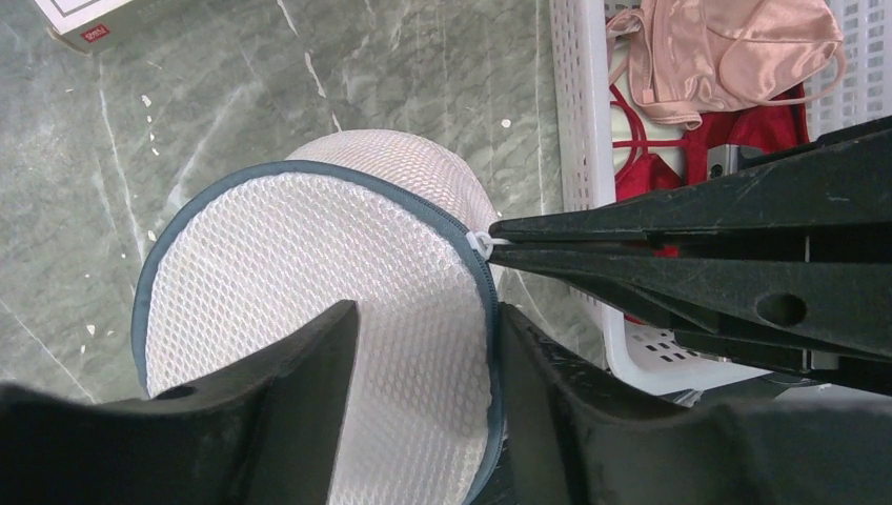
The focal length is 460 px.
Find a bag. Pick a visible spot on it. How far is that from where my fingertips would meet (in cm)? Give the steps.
Where the fingertips would meet: at (426, 308), depth: about 14.9 cm
Bag: at (723, 53), depth: about 34.7 cm
Forward = object depth - fingertip depth = 34.7 - 14.9 = 19.8 cm
Right of the fingertips: about 22.2 cm
Down from the fingertips: about -17.4 cm
Distance = sqrt(forward^2 + right^2 + down^2) = sqrt(19.8^2 + 22.2^2 + (-17.4)^2) = 34.5 cm
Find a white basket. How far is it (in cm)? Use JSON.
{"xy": [651, 363], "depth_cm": 28.2}
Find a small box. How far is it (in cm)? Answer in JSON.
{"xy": [90, 23], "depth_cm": 23.8}
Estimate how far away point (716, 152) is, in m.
0.169
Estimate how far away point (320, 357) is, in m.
0.100
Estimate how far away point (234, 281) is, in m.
0.152
